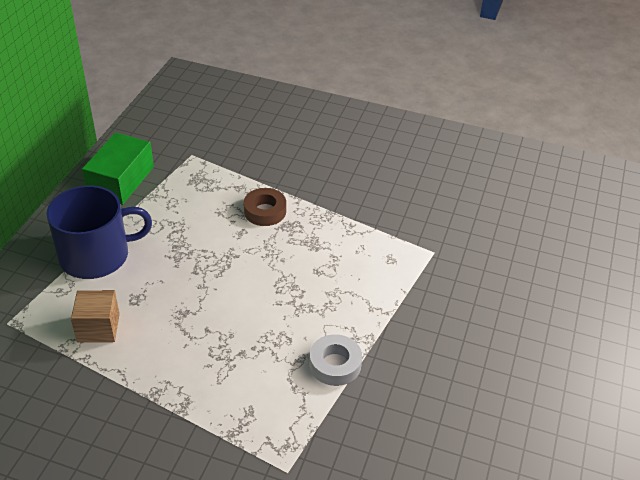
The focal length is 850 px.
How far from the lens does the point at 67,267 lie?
1103 millimetres

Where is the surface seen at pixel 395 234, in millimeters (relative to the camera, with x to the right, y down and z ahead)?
(106, -8, 1188)

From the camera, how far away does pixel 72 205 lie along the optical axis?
1.12 m

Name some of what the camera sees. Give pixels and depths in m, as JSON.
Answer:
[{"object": "cube", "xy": [95, 316], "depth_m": 1.004}, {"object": "block", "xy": [120, 165], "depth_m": 1.200}]

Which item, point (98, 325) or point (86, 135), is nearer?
point (98, 325)

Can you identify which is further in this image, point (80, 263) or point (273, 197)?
point (273, 197)

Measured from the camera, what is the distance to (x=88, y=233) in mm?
1053

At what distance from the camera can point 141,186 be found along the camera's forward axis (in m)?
1.24

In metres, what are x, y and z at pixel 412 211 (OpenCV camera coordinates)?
(0.133, -0.041, 1.223)

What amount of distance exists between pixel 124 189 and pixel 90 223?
7.6cm

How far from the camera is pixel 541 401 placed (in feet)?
3.26

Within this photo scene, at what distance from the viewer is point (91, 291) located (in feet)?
3.39

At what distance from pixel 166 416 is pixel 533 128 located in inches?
74.18

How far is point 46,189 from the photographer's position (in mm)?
1582

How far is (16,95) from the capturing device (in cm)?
141.9

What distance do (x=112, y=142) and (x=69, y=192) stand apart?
15.2cm

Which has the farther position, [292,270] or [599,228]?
[599,228]

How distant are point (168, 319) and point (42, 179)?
2.057 ft
